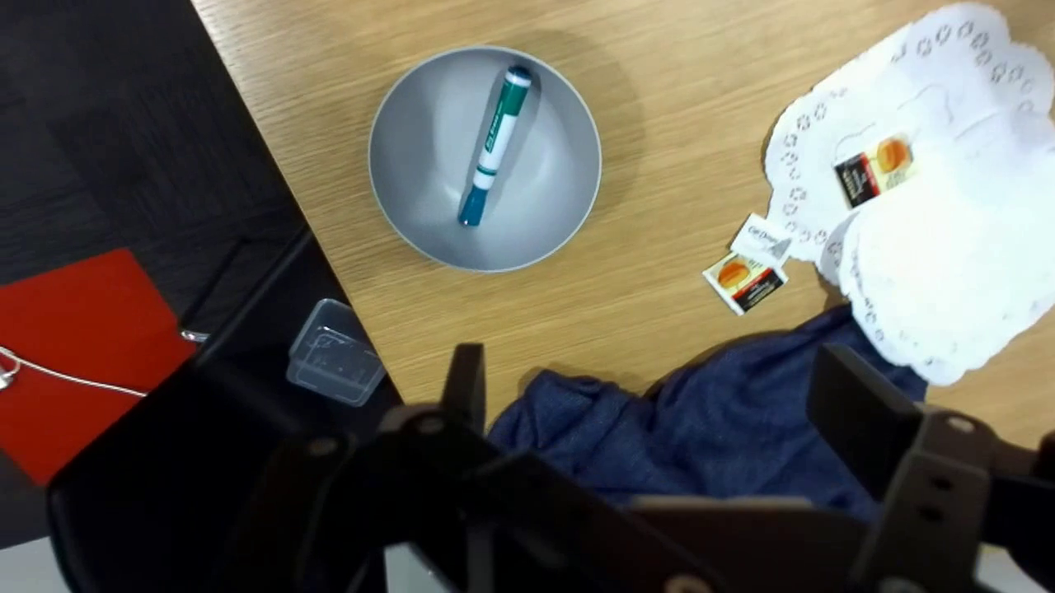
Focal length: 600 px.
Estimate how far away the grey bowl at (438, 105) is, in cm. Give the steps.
Real span ~ 17.1 cm
Edges: (368, 158), (601, 158)
Apparent span = 601 - 368 = 233 px
Distance = focal length * real span / apparent span = 600 * 17.1 / 233 = 44.0 cm
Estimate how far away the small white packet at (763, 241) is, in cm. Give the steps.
Real span ~ 3.8 cm
Edges: (755, 260), (773, 222)
Apparent span = sqrt((773 - 755)**2 + (260 - 222)**2) = 42 px
Distance = focal length * real span / apparent span = 600 * 3.8 / 42 = 54.3 cm
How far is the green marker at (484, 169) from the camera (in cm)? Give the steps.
Real span ~ 13.3 cm
Edges: (464, 224), (522, 68)
Apparent span = sqrt((522 - 464)**2 + (224 - 68)**2) = 166 px
Distance = focal length * real span / apparent span = 600 * 13.3 / 166 = 48.1 cm
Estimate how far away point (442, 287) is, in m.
0.56
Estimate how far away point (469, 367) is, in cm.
14.0
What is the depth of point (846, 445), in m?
0.14
